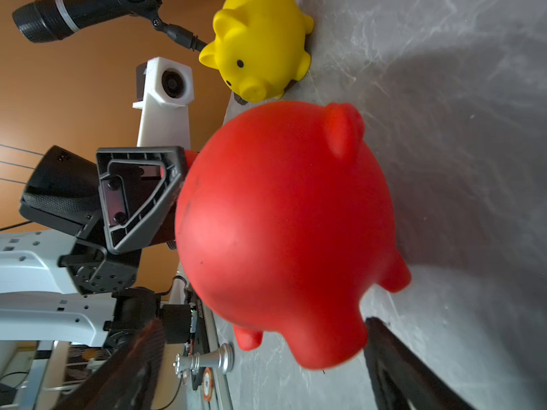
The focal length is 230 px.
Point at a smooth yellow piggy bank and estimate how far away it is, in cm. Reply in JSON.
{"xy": [259, 57], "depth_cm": 23.8}
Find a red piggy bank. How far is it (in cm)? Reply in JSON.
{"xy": [284, 227], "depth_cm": 7.3}
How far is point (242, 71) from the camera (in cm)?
24.5
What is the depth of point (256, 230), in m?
0.074
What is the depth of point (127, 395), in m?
0.075
